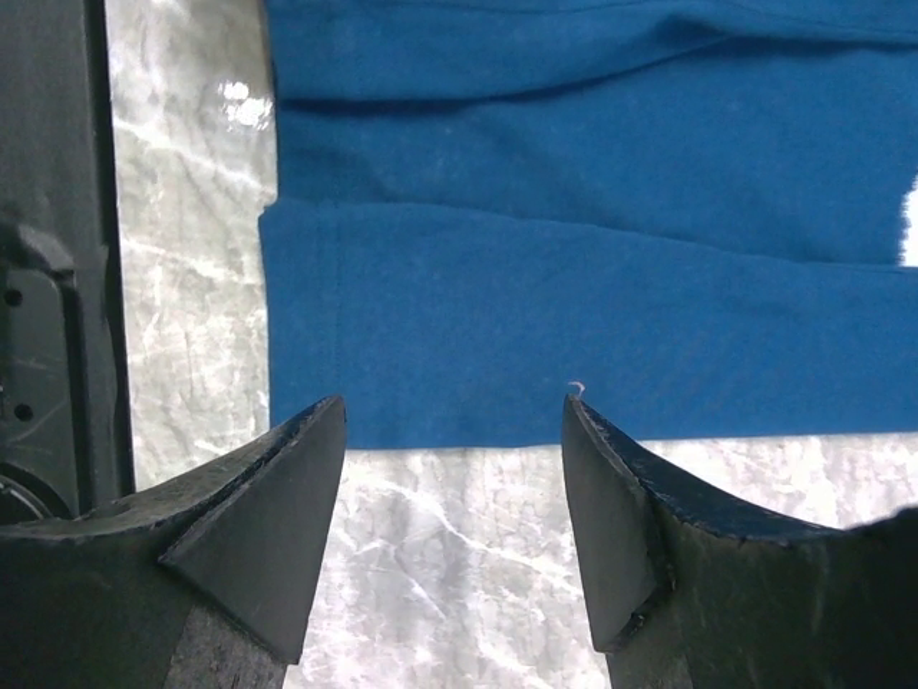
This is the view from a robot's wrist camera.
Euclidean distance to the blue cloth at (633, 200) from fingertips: 12.4 centimetres
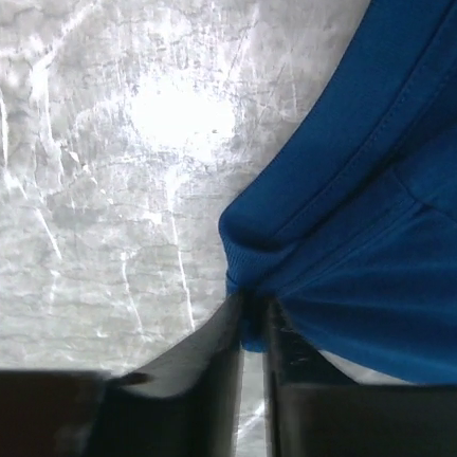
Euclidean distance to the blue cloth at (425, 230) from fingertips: 6.3 centimetres
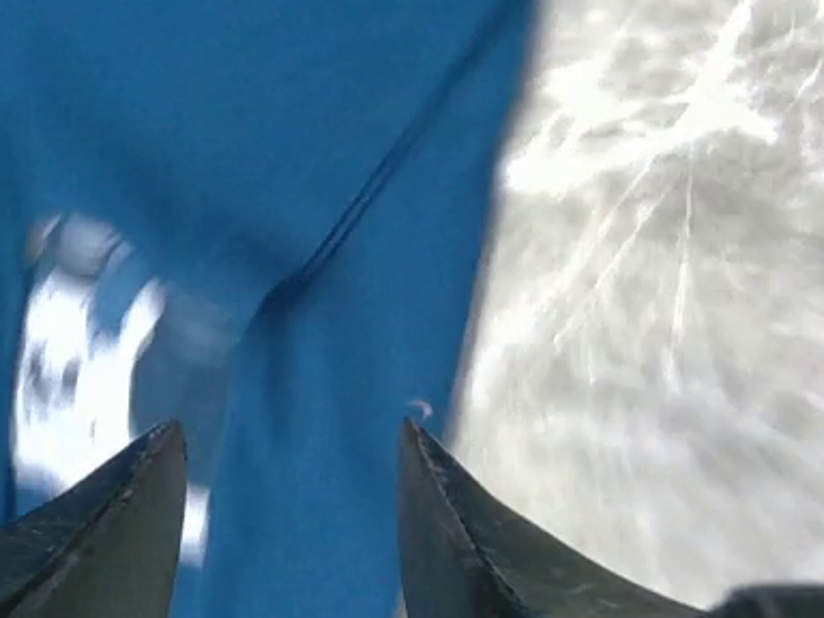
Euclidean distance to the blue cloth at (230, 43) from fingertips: 14.4 centimetres
